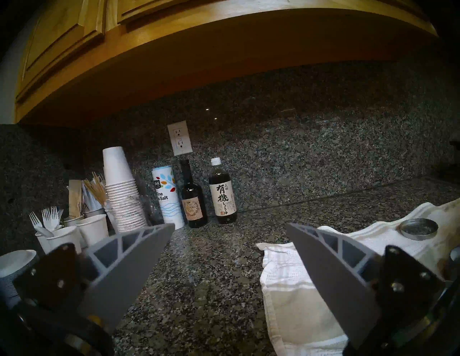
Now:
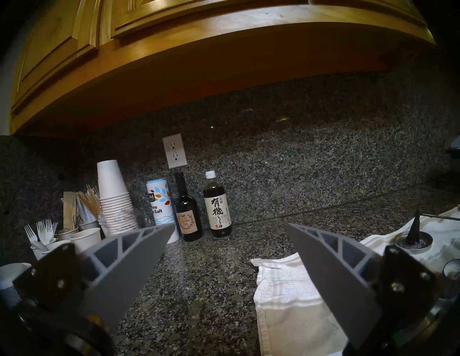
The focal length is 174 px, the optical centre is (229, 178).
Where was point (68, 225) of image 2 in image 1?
[73, 212]
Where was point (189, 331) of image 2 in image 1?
[196, 313]
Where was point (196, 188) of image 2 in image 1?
[201, 175]
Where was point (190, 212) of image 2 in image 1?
[196, 198]
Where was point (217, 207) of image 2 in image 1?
[222, 193]
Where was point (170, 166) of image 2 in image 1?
[176, 154]
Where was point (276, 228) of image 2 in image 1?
[281, 215]
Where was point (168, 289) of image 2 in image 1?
[174, 272]
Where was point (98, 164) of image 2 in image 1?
[104, 150]
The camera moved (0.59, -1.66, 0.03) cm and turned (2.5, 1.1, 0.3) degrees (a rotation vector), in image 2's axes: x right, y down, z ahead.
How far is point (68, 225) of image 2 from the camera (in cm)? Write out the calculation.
Match in image 1: (73, 212)
Lens distortion: too large to triangulate
Depth by eye ≈ 51.1 cm
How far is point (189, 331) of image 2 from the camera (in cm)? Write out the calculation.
Match in image 1: (196, 313)
Lens distortion: too large to triangulate
Depth by eye ≈ 21.5 cm
